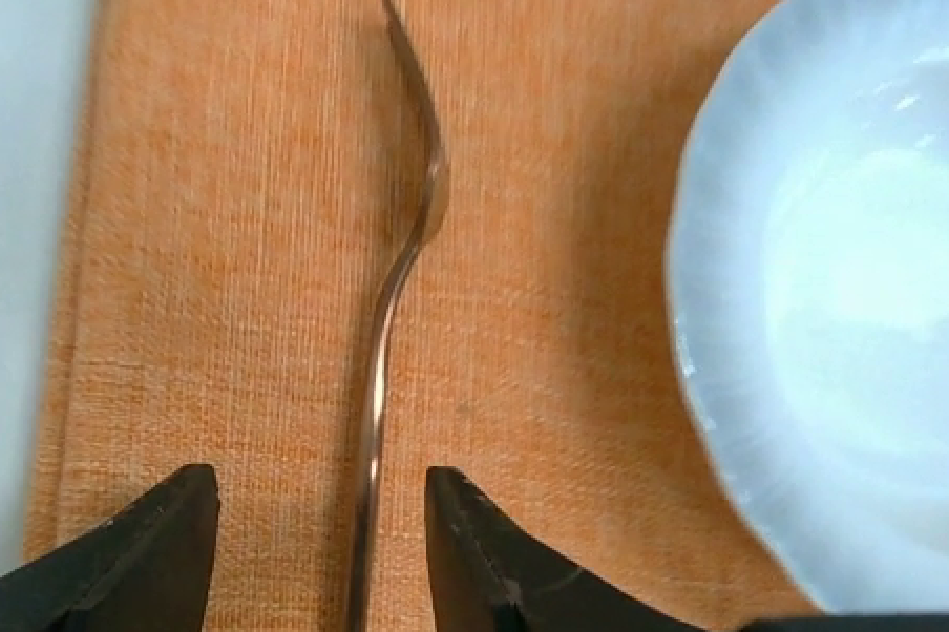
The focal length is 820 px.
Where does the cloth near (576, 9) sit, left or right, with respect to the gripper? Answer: The cloth lies to the gripper's right.
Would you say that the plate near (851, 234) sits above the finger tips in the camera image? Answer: Yep.
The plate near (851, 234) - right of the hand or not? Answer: yep
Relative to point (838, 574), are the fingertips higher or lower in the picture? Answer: The fingertips are higher in the picture.
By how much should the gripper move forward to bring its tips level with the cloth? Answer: Projected onto the approach axis, the distance from the fingertips to the cloth comes to 135 millimetres.
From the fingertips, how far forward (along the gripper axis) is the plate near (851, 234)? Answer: Along the gripper's pointing direction, the plate near (851, 234) lies ahead of the fingertips by 87 millimetres.
